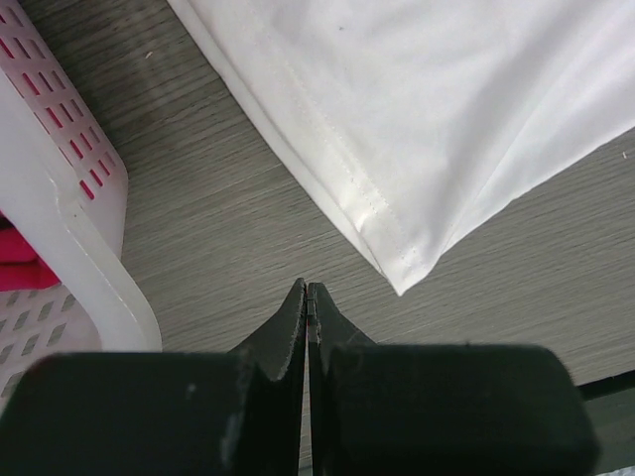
<question>i need the depth for pixel (598, 198)</question>
<answer>Close to 0.204 meters.</answer>
<question>How far away does pixel (192, 93) sit from the point where this was shot?</question>
<answer>0.164 meters, roughly.</answer>
<question>In the actual world, pixel (490, 30) is how far from pixel (192, 93)?</question>
<answer>It's about 0.127 meters.</answer>
